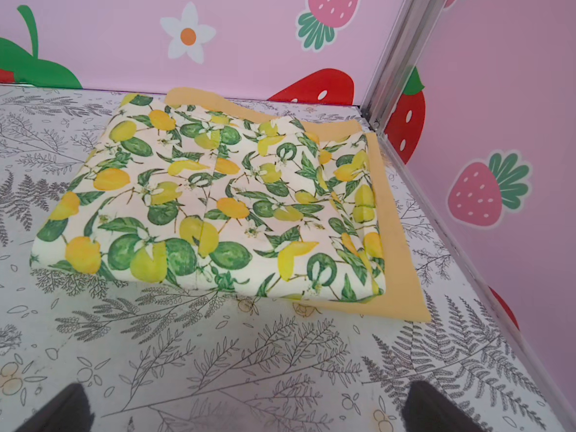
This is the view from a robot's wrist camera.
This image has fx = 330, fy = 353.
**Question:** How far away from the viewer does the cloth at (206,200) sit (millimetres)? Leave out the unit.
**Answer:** 230

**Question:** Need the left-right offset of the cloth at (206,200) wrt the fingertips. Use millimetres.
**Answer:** left by 31

